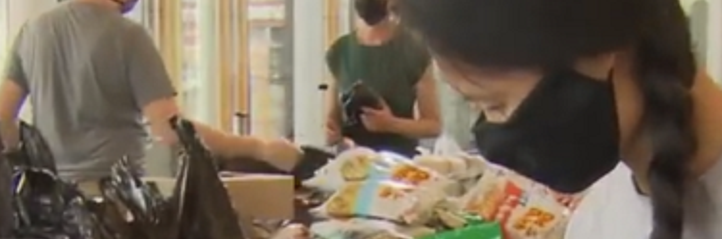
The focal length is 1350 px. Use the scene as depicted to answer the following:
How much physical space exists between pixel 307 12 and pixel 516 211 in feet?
12.1

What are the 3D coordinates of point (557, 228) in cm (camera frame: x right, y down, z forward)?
(32, 18, 218)

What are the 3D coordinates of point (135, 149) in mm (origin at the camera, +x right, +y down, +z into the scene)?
(-522, 69, 3143)

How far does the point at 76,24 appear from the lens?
313 centimetres

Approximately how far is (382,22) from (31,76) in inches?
40.6

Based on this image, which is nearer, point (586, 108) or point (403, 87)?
point (586, 108)

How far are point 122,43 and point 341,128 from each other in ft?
2.29

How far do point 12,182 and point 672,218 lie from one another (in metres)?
1.43

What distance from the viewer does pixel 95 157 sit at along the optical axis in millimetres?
3109

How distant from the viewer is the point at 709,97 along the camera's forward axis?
104cm

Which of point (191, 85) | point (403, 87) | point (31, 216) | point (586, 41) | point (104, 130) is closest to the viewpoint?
point (586, 41)

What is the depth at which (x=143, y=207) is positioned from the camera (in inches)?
78.6

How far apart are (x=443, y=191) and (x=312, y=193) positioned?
0.49 metres

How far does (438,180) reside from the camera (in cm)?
246

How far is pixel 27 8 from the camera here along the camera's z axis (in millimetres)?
5196

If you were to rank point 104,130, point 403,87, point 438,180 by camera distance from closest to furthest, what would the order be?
point 438,180 → point 104,130 → point 403,87

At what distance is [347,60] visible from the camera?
12.8 ft

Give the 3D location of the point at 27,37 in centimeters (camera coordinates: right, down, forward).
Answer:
(-79, -19, 323)

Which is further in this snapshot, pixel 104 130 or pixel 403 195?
pixel 104 130

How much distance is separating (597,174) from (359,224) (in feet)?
3.96

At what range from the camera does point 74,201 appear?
6.24 feet

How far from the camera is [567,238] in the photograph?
1.27 meters

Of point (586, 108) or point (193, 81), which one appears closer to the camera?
point (586, 108)
